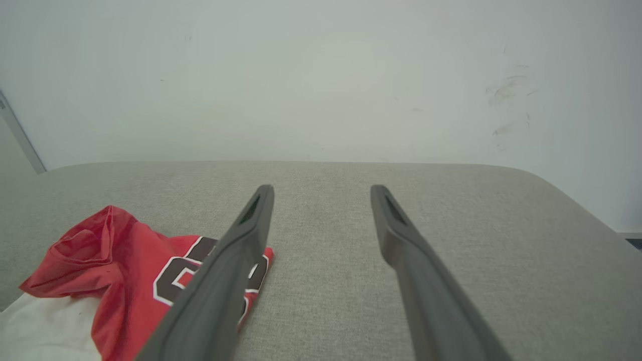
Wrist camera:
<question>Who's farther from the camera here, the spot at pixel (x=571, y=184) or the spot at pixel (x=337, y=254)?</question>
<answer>spot at pixel (x=571, y=184)</answer>
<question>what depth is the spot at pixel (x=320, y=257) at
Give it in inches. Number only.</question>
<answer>10.1</answer>
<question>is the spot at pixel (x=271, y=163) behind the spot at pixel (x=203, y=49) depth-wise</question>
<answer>no</answer>
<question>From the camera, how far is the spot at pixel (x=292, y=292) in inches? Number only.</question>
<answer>8.8</answer>
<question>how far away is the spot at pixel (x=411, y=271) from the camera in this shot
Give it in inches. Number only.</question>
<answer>2.8</answer>
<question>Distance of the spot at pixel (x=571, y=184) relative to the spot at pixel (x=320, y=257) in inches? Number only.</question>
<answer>29.3</answer>
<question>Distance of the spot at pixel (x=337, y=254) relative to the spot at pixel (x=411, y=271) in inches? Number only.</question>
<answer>7.7</answer>
